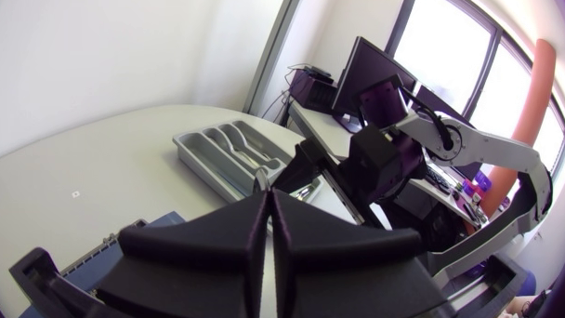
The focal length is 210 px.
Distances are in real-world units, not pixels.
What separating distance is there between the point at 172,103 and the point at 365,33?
1.898 metres

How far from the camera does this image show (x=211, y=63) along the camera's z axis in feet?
2.760

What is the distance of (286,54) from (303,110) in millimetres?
519

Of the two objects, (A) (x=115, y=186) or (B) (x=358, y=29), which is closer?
(A) (x=115, y=186)

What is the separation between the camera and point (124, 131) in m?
0.492

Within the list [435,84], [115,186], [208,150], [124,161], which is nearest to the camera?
[115,186]

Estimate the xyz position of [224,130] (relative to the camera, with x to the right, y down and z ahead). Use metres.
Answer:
(-0.184, -0.089, 0.646)

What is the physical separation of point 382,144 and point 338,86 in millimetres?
1018

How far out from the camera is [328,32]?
71.77 inches

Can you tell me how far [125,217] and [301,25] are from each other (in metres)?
1.618

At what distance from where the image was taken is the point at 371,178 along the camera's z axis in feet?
0.606

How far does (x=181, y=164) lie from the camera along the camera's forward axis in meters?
0.504

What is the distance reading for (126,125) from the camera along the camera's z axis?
51.7cm

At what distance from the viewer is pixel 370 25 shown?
1660mm

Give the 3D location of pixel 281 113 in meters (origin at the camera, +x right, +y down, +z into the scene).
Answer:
(-0.009, -0.331, 1.528)

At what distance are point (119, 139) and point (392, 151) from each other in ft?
2.047

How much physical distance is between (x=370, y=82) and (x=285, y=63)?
2.232 ft

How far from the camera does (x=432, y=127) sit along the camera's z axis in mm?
202

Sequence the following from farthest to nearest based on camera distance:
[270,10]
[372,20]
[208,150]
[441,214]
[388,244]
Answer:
[372,20] → [441,214] → [270,10] → [208,150] → [388,244]

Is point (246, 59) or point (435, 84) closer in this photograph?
point (246, 59)

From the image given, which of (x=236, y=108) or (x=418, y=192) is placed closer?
(x=236, y=108)

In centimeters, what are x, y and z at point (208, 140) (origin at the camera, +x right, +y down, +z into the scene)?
(-19.6, -4.7, 53.4)

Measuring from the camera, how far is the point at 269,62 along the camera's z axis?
812mm
